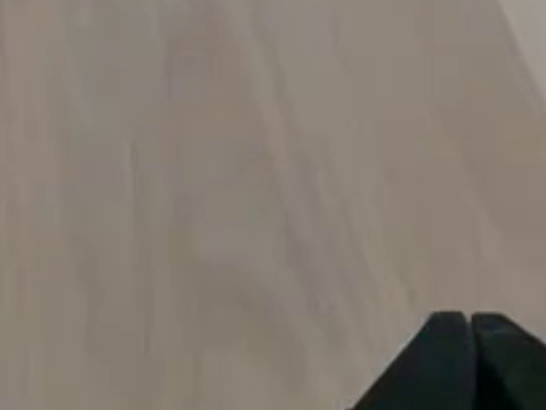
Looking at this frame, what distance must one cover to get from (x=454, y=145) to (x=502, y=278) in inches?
1.54

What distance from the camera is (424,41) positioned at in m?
0.231

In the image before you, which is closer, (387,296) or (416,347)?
(416,347)

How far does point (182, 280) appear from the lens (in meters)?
0.204

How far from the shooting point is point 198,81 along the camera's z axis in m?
0.237

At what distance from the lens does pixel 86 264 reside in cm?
21.1

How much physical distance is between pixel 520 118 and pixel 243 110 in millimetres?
72

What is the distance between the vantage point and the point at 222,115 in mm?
229

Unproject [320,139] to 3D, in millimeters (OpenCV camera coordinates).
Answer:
(13, -17, 219)

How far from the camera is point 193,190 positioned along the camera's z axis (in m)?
0.218

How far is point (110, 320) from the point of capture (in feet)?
0.661

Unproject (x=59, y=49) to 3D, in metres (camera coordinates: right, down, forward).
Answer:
(-0.059, -0.044, 0.253)

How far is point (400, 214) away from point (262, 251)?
34 millimetres

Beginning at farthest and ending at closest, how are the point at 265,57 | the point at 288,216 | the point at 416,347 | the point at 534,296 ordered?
1. the point at 265,57
2. the point at 288,216
3. the point at 534,296
4. the point at 416,347

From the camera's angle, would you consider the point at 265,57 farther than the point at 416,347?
Yes

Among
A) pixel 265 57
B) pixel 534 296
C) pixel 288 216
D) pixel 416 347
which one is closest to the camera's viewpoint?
pixel 416 347

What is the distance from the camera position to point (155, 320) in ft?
0.654

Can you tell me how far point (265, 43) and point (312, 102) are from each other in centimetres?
2.7

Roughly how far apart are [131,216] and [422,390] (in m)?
0.145

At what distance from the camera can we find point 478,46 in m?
0.228

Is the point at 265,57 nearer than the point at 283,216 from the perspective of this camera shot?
No

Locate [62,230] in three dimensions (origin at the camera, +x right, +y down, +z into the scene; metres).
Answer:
(-0.050, 0.006, 0.218)
